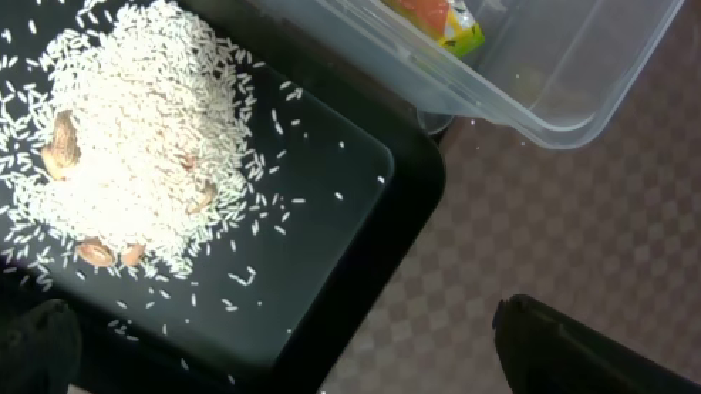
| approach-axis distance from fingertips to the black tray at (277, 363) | 11.7cm |
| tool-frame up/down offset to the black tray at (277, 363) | 15.1cm down |
